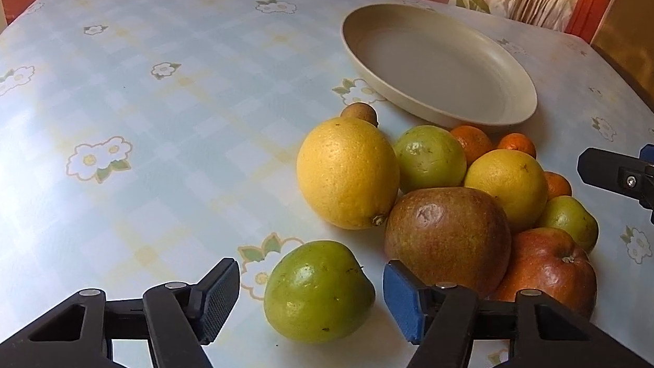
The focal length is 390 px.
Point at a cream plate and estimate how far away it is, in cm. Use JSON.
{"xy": [423, 60], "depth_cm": 36.0}
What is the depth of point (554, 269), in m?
0.158
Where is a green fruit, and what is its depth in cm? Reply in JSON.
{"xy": [318, 291], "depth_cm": 13.7}
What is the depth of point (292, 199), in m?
0.233
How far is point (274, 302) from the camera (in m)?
0.143
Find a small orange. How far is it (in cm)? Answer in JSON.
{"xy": [513, 140], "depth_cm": 25.0}
